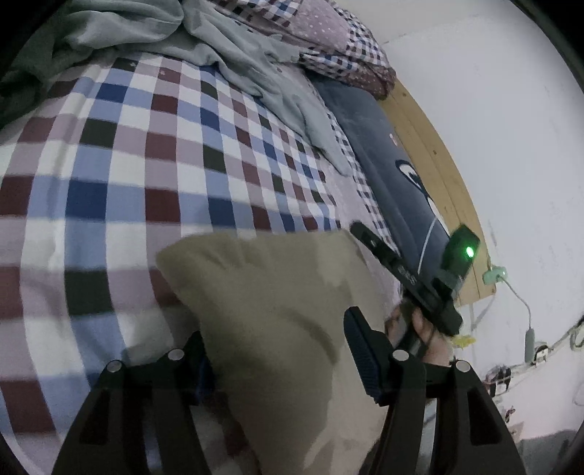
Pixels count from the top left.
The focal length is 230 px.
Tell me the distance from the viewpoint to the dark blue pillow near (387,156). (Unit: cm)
66 cm
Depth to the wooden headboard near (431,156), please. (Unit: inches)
32 in
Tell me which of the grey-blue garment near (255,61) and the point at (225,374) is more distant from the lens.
The grey-blue garment near (255,61)
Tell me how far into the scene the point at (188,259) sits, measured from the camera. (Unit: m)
0.10 m
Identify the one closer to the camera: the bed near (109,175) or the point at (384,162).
The bed near (109,175)
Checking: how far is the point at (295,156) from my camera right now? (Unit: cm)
33 cm
